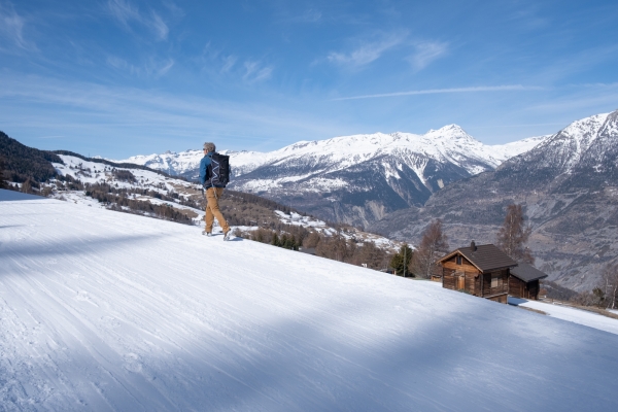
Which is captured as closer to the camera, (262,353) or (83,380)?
(83,380)

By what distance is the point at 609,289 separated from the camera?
188 ft

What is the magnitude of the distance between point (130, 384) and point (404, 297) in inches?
172

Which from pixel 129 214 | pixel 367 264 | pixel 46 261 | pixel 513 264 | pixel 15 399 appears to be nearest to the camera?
pixel 15 399

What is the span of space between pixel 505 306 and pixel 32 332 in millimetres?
6335

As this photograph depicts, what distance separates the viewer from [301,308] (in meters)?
5.25

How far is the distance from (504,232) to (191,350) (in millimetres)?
49420

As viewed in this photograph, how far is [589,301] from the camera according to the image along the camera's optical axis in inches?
1900

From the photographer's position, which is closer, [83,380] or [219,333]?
[83,380]

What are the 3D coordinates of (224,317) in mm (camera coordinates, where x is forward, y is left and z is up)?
(4582, 1009, -1326)

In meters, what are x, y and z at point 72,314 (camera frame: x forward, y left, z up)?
(4.24, 2.60, -1.19)

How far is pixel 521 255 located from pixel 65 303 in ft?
164

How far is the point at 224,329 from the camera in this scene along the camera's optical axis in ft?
13.9

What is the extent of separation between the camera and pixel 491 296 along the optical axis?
1233 inches

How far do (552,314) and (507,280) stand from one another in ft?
19.6

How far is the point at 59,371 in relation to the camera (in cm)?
306

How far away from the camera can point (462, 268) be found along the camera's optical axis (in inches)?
1255

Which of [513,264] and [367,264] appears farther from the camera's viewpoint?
[367,264]

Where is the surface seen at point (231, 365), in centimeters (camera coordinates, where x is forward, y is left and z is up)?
(346, 70, -143)

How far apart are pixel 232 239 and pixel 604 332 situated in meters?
8.03

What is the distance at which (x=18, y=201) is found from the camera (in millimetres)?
16969

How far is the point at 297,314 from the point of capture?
4980 millimetres

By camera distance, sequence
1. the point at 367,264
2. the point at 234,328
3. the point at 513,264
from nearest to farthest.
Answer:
the point at 234,328, the point at 513,264, the point at 367,264
